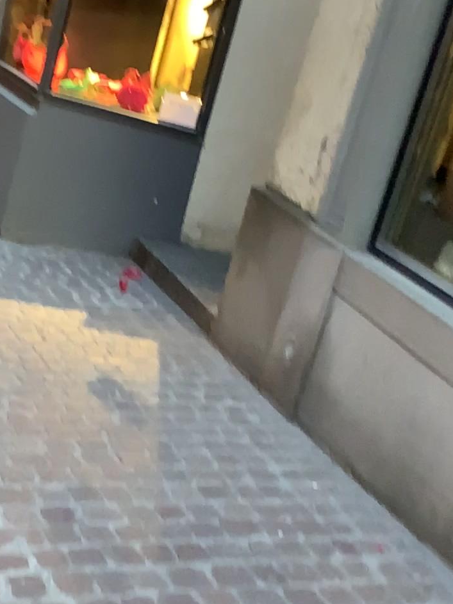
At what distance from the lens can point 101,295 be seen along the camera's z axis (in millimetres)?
4990

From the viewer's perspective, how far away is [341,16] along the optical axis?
385 centimetres

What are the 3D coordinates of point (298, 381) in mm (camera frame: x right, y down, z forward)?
(259, 286, 3728)

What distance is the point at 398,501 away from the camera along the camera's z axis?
3.09m

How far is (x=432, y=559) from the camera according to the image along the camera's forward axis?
2.89m

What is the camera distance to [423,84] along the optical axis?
11.1 ft

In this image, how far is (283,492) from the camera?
3.11 metres

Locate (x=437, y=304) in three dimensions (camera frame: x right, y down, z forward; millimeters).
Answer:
(640, 8, 3126)

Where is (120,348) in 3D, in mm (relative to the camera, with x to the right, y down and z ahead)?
(-432, 187, 4193)

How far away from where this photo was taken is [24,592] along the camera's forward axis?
7.41ft

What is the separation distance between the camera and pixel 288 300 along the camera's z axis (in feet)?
12.6

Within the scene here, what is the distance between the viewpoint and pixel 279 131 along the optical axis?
4269 millimetres
